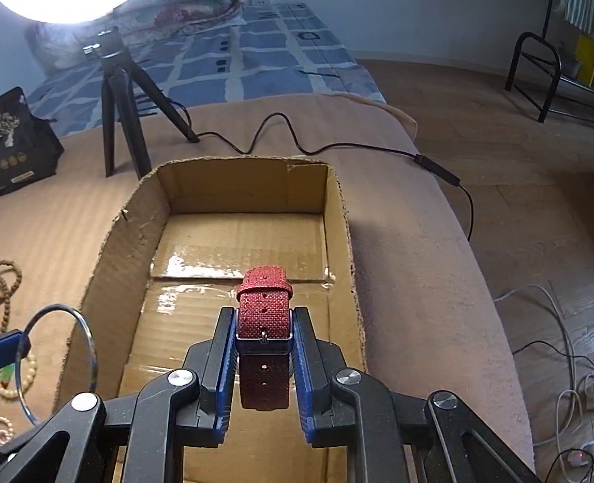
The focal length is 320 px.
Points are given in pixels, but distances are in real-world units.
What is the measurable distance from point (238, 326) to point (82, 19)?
30.9 centimetres

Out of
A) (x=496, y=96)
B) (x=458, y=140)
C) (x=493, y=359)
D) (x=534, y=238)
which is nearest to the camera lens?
(x=493, y=359)

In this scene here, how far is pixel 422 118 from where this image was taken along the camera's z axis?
3.462 feet

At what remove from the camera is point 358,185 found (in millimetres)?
345

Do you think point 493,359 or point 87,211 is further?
point 87,211

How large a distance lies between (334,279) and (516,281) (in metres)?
0.631

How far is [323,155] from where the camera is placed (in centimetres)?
37.5

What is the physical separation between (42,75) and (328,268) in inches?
48.66

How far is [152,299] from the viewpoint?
9.73 inches

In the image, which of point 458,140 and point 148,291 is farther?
point 458,140

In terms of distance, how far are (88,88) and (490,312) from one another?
0.896m

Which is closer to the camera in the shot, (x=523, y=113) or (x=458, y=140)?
(x=458, y=140)

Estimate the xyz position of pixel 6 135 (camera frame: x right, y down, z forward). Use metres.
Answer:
(-0.425, -0.157, 0.303)

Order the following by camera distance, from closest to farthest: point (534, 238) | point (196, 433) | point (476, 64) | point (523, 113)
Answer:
point (196, 433) → point (534, 238) → point (523, 113) → point (476, 64)

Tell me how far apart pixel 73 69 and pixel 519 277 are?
56.71 inches

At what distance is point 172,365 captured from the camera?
213mm

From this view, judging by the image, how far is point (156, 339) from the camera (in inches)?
8.89

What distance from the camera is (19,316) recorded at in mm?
231

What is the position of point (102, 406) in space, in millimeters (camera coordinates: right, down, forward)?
(-48, 43, 62)

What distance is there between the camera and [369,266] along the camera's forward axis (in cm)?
28.0

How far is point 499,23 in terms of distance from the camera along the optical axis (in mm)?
1202

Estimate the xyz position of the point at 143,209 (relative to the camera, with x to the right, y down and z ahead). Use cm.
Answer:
(-13.5, -2.8, 25.7)

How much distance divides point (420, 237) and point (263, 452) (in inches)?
9.35
